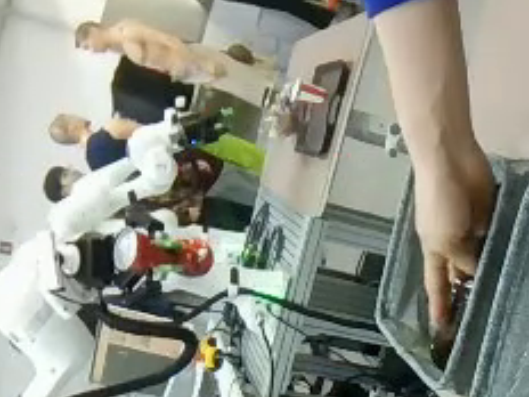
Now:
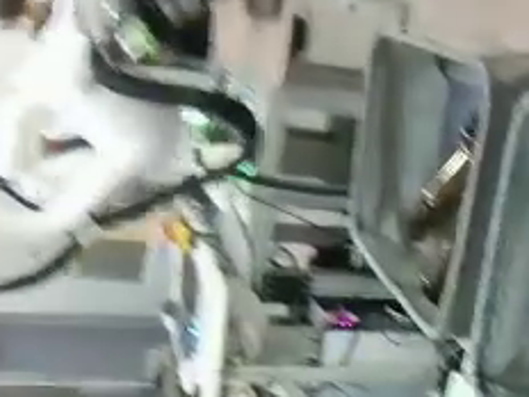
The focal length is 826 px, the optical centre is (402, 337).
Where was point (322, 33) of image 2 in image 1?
[365, 178]
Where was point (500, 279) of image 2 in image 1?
[502, 331]
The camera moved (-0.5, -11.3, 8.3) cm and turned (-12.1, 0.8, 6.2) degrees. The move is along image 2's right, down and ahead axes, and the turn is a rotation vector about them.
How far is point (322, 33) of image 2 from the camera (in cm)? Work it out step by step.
Same point in image 1: (365, 178)
Lens distortion: too large to triangulate
Depth by eye ≈ 229.3 cm
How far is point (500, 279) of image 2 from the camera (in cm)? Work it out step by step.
Same point in image 1: (502, 331)
Lens distortion: small
With the camera's turn undone = (502, 331) rotated by (12.1, -0.8, -6.2) degrees = (482, 144)
Shift in y = 144 - 279 = -135 px
Pixels from centre = 144 - 337 = -193 px
Depth = (focal length * move down - pixels from centre * move ahead) / shift = (826 * (-11.3) - (-193) * 8.3) / (-135) = (-9333.8 - (-1601.9)) / (-135) = -7731.9 / (-135) = 57.3 cm
